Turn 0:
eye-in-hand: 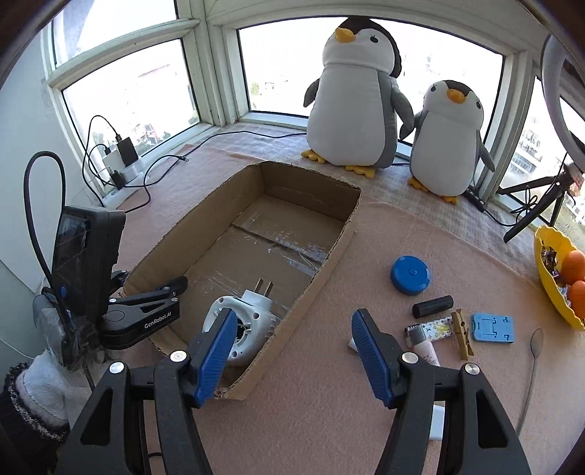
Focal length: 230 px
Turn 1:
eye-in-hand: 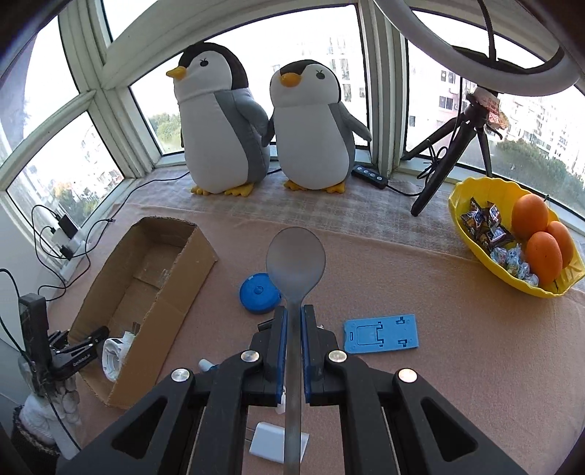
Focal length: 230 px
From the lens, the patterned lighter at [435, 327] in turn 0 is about 19.9 centimetres away.
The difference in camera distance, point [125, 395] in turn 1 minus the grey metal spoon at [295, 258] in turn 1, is 2.4 centimetres.
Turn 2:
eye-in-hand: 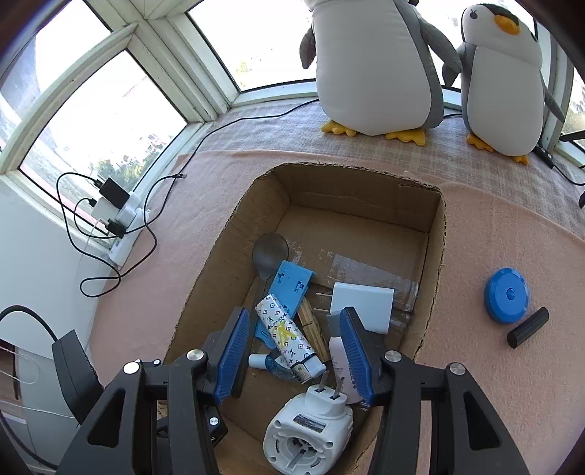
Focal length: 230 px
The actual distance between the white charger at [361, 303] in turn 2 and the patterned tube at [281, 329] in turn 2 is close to 6.6 centimetres.
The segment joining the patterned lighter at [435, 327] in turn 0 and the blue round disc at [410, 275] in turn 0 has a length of 6.9 centimetres.
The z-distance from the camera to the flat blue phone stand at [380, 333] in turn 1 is 20.8 centimetres.
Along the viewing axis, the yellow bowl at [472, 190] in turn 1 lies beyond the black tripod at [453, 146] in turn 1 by 3.9 centimetres.
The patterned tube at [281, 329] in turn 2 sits 17.3 centimetres from the camera.
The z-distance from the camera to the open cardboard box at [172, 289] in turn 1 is 23.2 centimetres.
